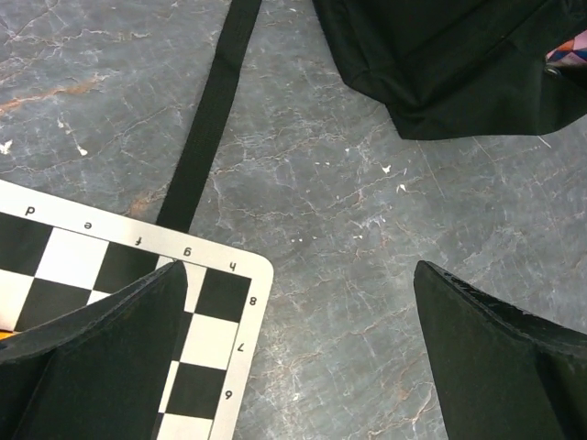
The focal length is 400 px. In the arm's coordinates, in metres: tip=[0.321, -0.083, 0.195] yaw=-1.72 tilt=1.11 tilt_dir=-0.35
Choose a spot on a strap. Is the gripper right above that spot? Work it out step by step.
Strap: pixel (194, 164)
Where the gripper would land: (218, 286)
Gap right in the picture: about -0.023 m
Gap up in the picture: about 0.098 m
Picture right, in the arm's axes = (cos(yaw), sin(yaw)) = (cos(-1.72), sin(-1.72)) = (-0.149, -0.989)
Picture up, in the arm's axes = (-sin(yaw), cos(yaw)) = (0.989, -0.149)
Move = gap right * picture right + gap up * picture up = -0.023 * (-0.149, -0.989) + 0.098 * (0.989, -0.149) = (0.100, 0.008) m
New position = tip + move = (0.321, -0.083) + (0.100, 0.008) = (0.421, -0.075) m
Length of the move = sqrt(0.100^2 + 0.008^2) = 0.100 m
Lined up (within 0.02 m)? 0.100 >= 0.02, so no
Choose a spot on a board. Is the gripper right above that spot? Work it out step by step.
Board: pixel (22, 254)
Where the gripper would land: (218, 286)
Gap right in the picture: about -0.135 m
Gap up in the picture: about 0.021 m
Picture right, in the arm's axes = (cos(yaw), sin(yaw)) = (cos(-1.72), sin(-1.72)) = (-0.149, -0.989)
Picture up, in the arm's axes = (-sin(yaw), cos(yaw)) = (0.989, -0.149)
Move = gap right * picture right + gap up * picture up = -0.135 * (-0.149, -0.989) + 0.021 * (0.989, -0.149) = (0.041, 0.130) m
New position = tip + move = (0.321, -0.083) + (0.041, 0.130) = (0.362, 0.047) m
Length of the move = sqrt(0.041^2 + 0.130^2) = 0.136 m
Lined up (within 0.02 m)? 0.136 >= 0.02, so no
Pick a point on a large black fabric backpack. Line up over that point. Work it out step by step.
Large black fabric backpack: pixel (443, 57)
Where the gripper would land: (218, 286)
Gap right in the picture: about 0.163 m
Gap up in the picture: about 0.185 m
Picture right, in the arm's axes = (cos(yaw), sin(yaw)) = (cos(-1.72), sin(-1.72)) = (-0.149, -0.989)
Picture up, in the arm's axes = (-sin(yaw), cos(yaw)) = (0.989, -0.149)
Move = gap right * picture right + gap up * picture up = 0.163 * (-0.149, -0.989) + 0.185 * (0.989, -0.149) = (0.159, -0.189) m
New position = tip + move = (0.321, -0.083) + (0.159, -0.189) = (0.480, -0.272) m
Length of the move = sqrt(0.159^2 + (-0.189)^2) = 0.247 m
Lined up before the move (within 0.02 m)? 0.247 >= 0.02, so no
